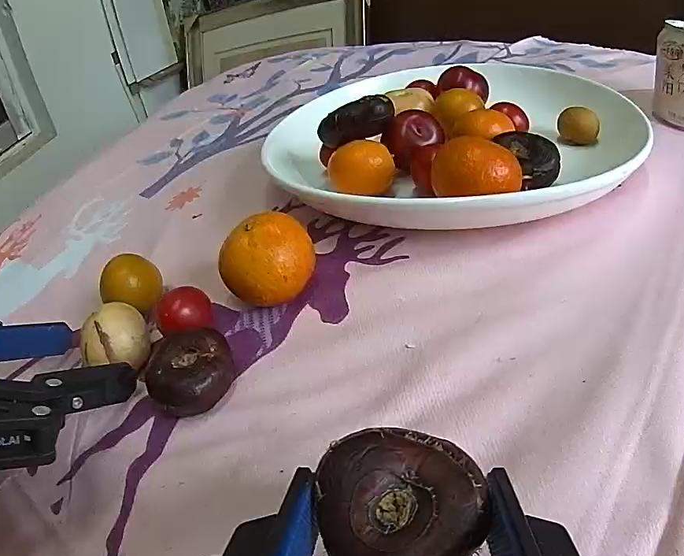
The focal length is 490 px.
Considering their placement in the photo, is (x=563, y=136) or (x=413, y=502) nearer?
(x=413, y=502)

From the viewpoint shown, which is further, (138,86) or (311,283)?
(138,86)

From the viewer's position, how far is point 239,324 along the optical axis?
0.776 feet

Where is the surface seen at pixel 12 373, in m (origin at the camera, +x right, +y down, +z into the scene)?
(-0.217, 0.050, 0.259)

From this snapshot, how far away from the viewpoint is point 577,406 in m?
0.156

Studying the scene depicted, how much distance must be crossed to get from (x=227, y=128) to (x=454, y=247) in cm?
34.0

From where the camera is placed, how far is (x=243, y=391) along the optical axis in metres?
0.202

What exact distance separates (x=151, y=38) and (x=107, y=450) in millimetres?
1581

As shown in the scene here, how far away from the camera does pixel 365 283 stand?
0.773 feet

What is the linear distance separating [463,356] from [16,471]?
228mm

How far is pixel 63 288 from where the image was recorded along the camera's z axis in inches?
12.64

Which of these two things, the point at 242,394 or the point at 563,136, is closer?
the point at 242,394

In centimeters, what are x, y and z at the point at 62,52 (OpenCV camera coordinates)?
(-83.8, -69.8, 115.7)

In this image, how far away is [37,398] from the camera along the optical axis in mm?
149

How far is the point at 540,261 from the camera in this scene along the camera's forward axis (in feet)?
0.725

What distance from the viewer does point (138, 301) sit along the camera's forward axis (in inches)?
9.85

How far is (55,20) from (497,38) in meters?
1.227

